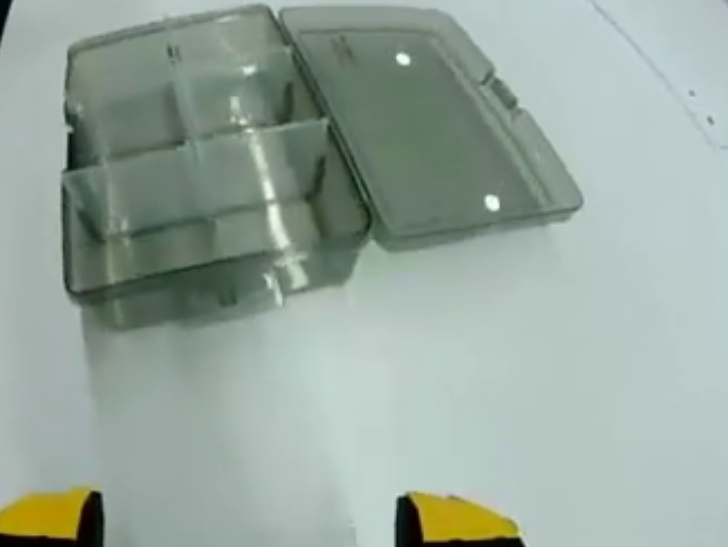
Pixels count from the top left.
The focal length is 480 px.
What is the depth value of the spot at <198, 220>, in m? 0.214
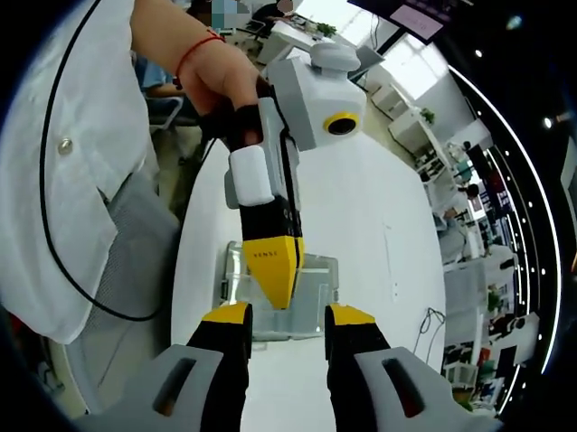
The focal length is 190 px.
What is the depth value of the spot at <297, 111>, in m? 0.116
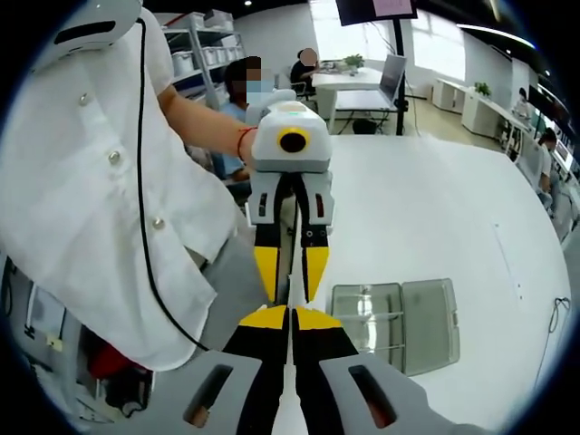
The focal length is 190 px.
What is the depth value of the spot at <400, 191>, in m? 0.454
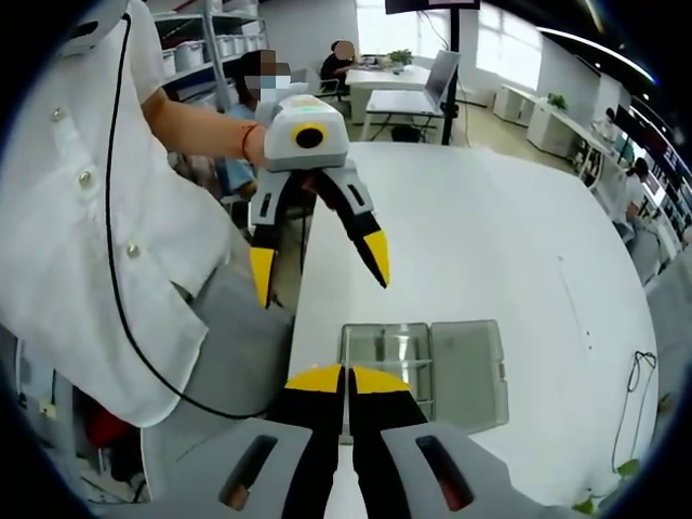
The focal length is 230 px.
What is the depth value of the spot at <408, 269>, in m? 0.391
